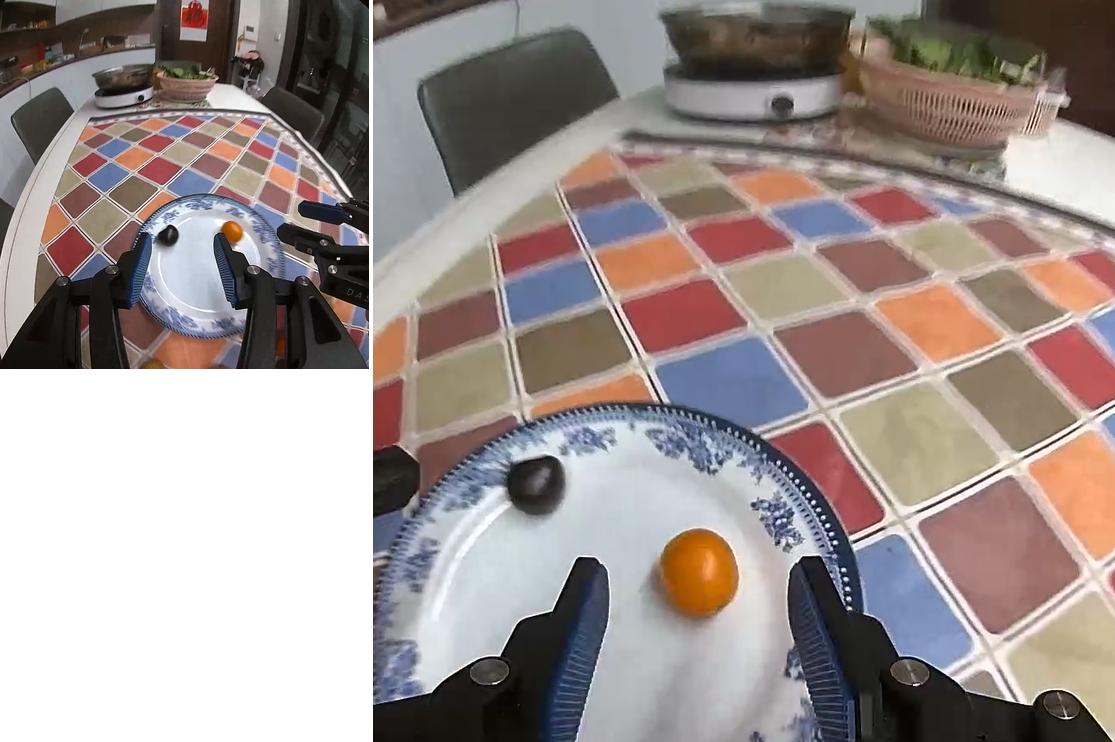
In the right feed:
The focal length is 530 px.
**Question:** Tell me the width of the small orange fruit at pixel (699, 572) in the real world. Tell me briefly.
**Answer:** Looks like 0.031 metres.

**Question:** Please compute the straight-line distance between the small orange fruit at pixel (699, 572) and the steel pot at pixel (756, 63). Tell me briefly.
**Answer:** approx 0.597 metres

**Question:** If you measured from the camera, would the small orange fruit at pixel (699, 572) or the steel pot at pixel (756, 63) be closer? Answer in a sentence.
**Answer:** The small orange fruit is closer to the camera.

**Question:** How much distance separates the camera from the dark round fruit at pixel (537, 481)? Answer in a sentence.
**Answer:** Its depth is about 0.235 metres.

